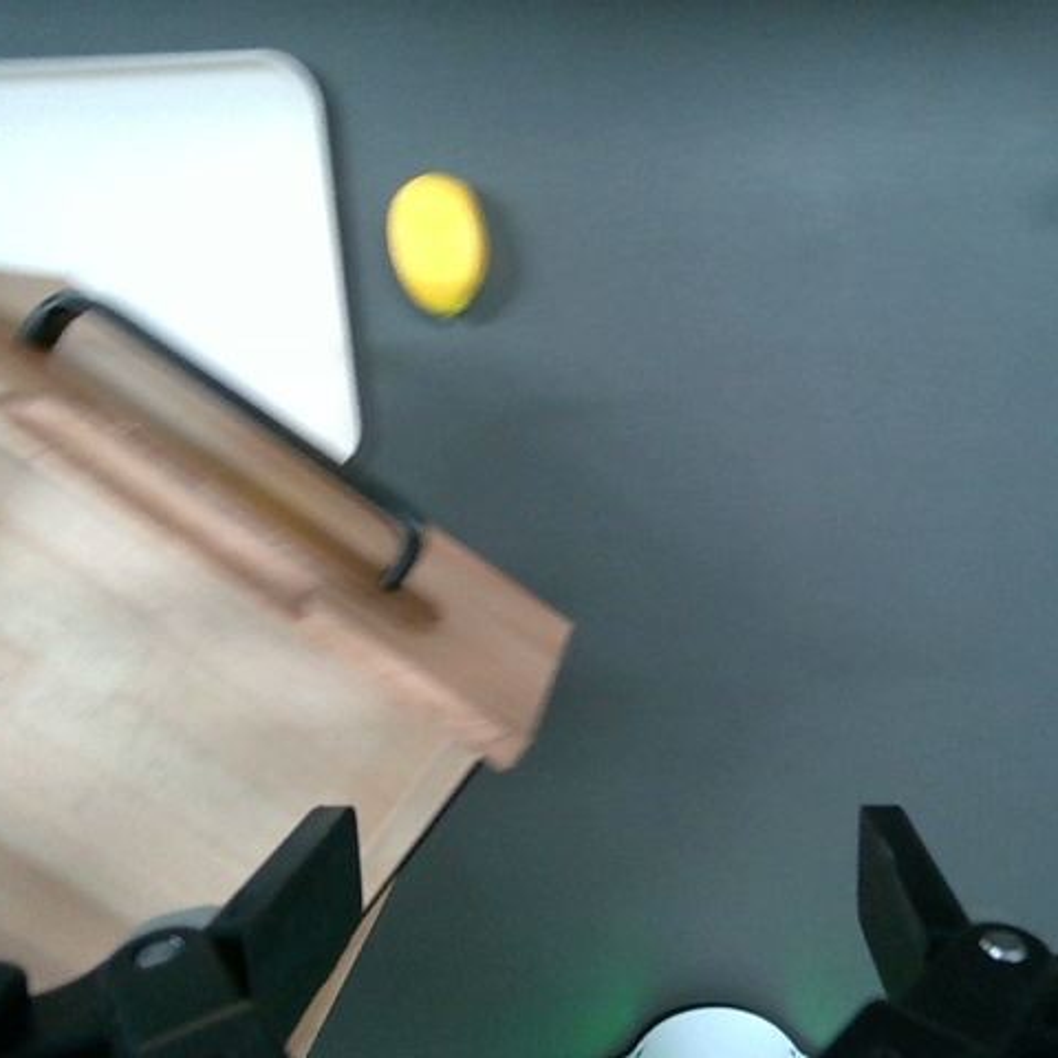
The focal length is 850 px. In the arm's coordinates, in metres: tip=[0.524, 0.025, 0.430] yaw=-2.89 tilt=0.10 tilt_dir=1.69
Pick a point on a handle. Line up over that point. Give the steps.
Handle: pixel (49, 320)
Where the gripper would land: (650, 464)
Offset right in the image: about -0.213 m
Offset up in the image: about 0.098 m
Image right, in the arm's axes = (cos(yaw), sin(yaw)) = (cos(-2.89), sin(-2.89)) = (-0.969, -0.249)
Image up, in the arm's axes = (-sin(yaw), cos(yaw)) = (0.249, -0.969)
Move = offset right * image right + offset up * image up = -0.213 * (-0.969, -0.249) + 0.098 * (0.249, -0.969) = (0.231, -0.042) m
Target = tip + move = (0.524, 0.025) + (0.231, -0.042) = (0.755, -0.017) m
Length of the move = sqrt(0.231^2 + (-0.042)^2) = 0.235 m
Lined up already (within 0.02 m)? 0.235 >= 0.02, so no
